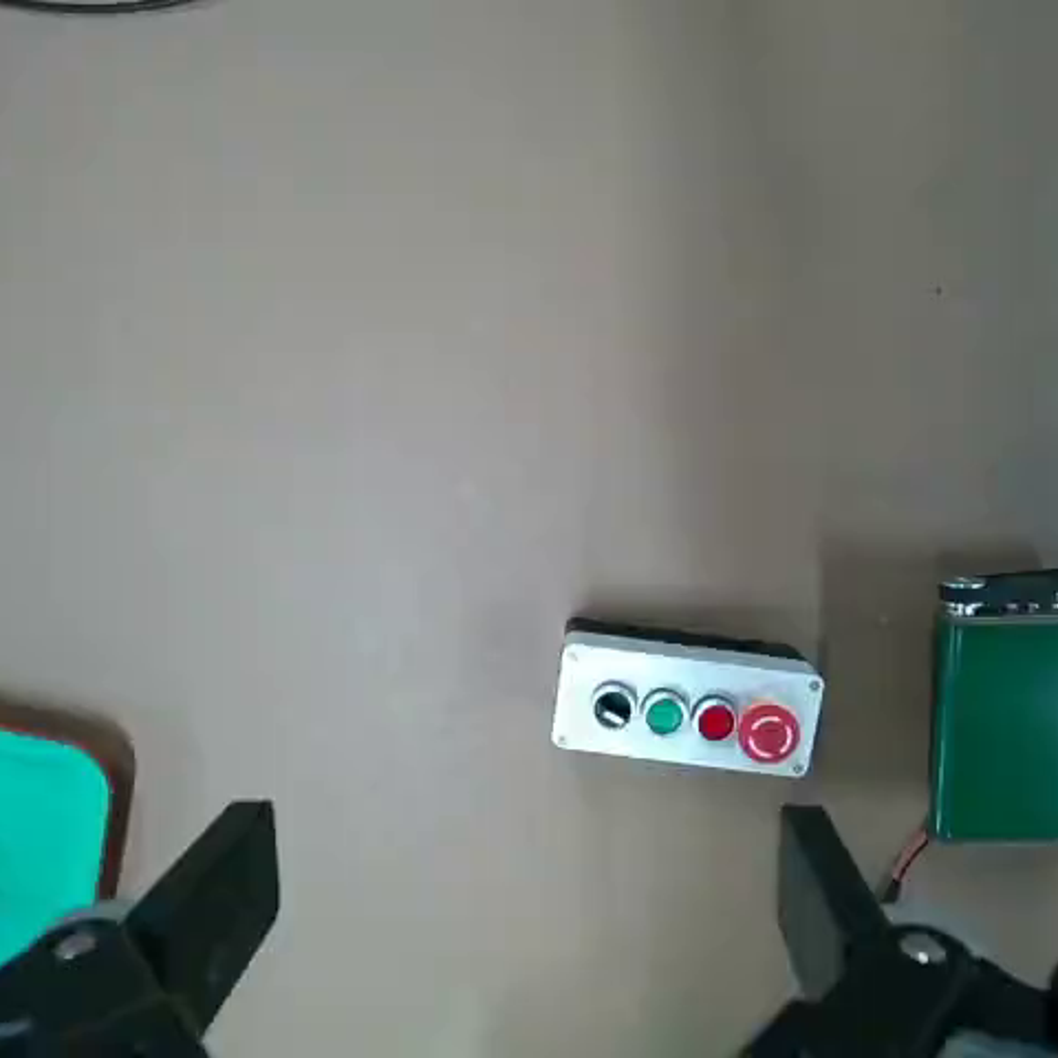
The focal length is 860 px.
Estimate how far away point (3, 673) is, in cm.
61.6
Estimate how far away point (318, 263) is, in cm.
57.0
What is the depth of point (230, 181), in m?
0.561
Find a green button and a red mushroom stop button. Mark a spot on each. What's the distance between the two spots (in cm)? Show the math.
Green button: pixel (666, 715), depth ≈ 54.6 cm
Red mushroom stop button: pixel (768, 732), depth ≈ 53.8 cm
Gap across the image ≈ 6.4 cm
Depth gap = 54.6 - 53.8 = 0.8 cm
Total distance = sqrt(gap across the image^2 + depth gap^2) = sqrt(6.4^2 + 0.8^2) = 6.4 cm
